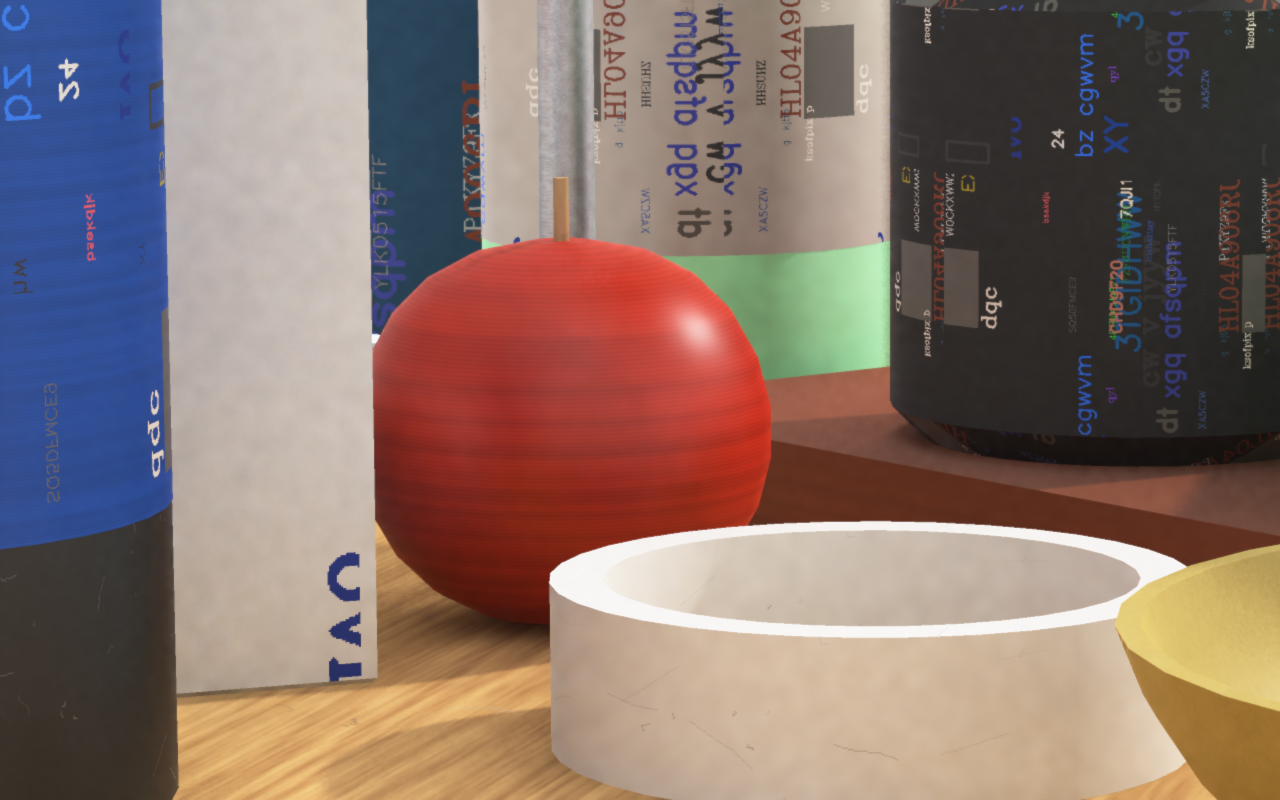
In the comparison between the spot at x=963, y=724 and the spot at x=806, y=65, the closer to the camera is the spot at x=963, y=724.
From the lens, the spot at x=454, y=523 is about 71.6 centimetres away.
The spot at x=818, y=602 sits 68.8 centimetres from the camera.
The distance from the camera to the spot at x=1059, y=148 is 78.0 centimetres.
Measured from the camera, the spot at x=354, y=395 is 68.9 centimetres away.
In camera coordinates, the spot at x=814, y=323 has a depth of 92.1 centimetres.
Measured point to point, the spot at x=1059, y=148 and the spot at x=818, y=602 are 12.6 centimetres apart.
